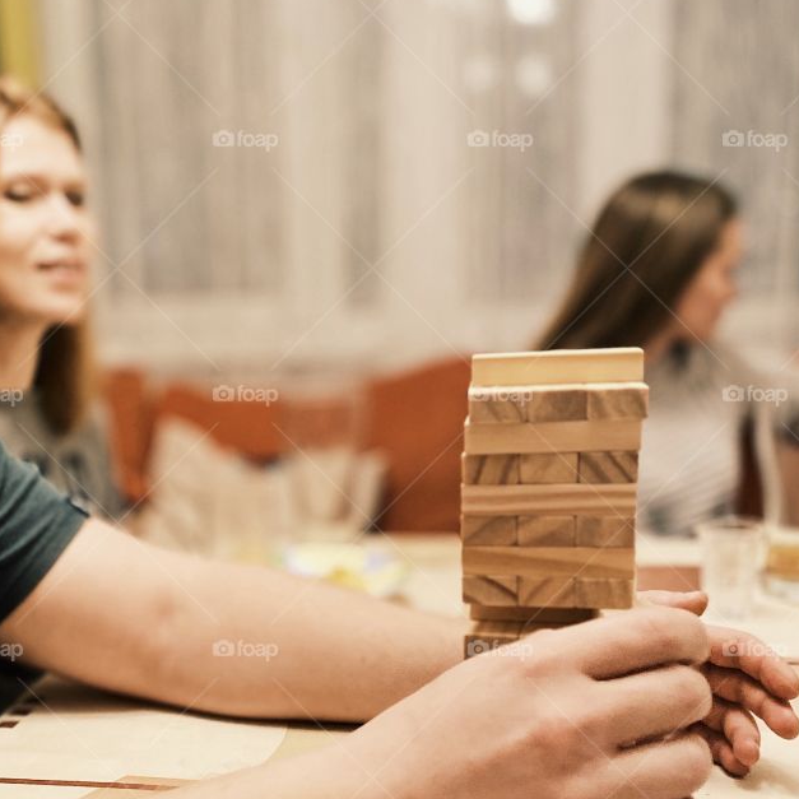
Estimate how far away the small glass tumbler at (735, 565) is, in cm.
89.7
